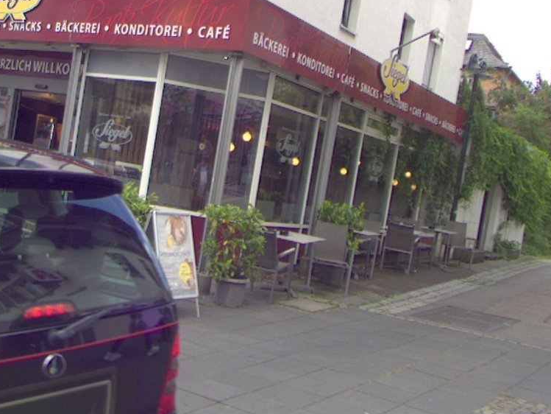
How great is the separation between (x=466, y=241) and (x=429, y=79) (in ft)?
19.9

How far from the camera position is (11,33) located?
10974 millimetres

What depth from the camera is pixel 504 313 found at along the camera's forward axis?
451 inches

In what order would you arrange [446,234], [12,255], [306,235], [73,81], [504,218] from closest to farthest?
[12,255], [73,81], [306,235], [446,234], [504,218]

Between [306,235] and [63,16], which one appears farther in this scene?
[306,235]

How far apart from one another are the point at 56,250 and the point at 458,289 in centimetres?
1185

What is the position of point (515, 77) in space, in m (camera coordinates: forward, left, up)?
(54.68, -16.33, 8.73)

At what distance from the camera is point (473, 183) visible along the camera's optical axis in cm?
1754

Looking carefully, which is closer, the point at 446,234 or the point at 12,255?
the point at 12,255

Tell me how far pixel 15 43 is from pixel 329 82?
5075 mm

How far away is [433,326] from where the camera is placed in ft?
30.8

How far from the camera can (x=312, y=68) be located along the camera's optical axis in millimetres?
10432

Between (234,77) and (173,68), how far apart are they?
1280 millimetres

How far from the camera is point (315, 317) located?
28.6 ft

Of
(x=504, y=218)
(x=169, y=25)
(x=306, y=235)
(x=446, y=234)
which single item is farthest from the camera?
(x=504, y=218)

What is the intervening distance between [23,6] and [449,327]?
754 centimetres

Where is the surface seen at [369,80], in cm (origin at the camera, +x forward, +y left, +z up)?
(1223, -147, 197)

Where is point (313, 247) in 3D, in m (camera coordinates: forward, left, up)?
(10.88, -0.51, -0.56)

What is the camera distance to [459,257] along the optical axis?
58.4 feet

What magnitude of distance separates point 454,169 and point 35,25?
10.4m

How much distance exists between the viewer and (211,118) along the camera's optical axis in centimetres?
1367

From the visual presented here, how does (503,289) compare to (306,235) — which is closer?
(306,235)

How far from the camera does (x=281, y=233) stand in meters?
10.2
